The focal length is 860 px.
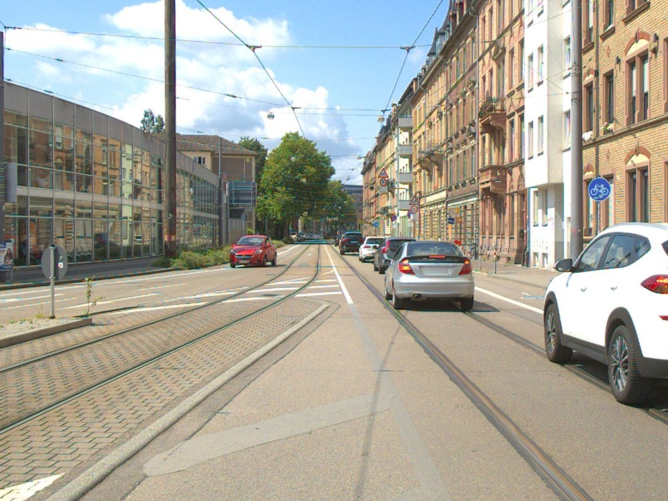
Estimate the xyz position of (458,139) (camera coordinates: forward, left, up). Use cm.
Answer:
(6041, -878, 744)

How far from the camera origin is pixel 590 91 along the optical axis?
3124 cm

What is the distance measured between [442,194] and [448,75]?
9.03 metres

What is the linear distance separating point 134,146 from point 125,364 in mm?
38839

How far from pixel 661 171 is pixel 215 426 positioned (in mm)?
20370

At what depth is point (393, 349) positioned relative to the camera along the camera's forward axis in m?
11.8

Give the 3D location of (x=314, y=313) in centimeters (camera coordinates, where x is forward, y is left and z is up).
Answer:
(1686, 38, -117)

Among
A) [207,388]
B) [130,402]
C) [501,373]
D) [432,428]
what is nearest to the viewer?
[432,428]

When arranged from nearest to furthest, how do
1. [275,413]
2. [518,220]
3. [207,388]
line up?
1. [275,413]
2. [207,388]
3. [518,220]

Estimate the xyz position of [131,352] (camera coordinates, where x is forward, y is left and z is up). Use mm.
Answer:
(11549, 2686, -1289)

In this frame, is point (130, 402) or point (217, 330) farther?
point (217, 330)

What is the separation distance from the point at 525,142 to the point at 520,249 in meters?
6.42

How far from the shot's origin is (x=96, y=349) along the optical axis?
38.7 feet

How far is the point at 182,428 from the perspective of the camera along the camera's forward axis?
23.0ft

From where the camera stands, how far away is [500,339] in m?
13.0

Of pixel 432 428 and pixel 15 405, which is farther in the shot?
pixel 15 405

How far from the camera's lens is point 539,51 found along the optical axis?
35.6m

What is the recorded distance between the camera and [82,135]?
42.8m

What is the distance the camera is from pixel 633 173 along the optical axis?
26.9 m

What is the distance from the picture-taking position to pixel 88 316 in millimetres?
16942

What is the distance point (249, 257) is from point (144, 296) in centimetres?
1852

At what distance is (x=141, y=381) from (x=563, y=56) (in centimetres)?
2853
